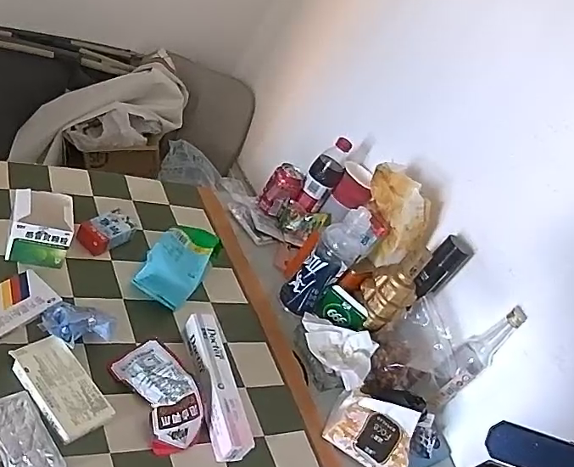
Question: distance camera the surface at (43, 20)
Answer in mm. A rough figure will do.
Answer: About 1303 mm.

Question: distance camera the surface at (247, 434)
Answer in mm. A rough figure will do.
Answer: About 612 mm.

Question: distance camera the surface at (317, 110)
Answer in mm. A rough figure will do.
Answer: About 1330 mm.

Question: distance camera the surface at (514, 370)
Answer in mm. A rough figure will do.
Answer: About 825 mm.

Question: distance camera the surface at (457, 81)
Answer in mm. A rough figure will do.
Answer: About 982 mm.

